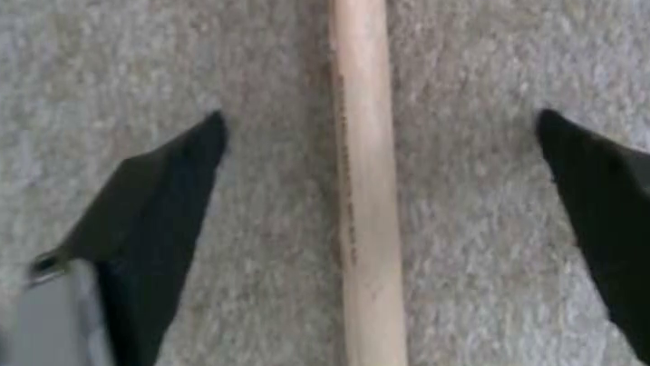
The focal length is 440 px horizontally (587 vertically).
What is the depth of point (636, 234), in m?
0.090
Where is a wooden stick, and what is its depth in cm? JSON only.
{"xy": [361, 128], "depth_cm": 11.1}
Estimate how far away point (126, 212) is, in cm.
8.3
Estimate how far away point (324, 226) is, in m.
0.122
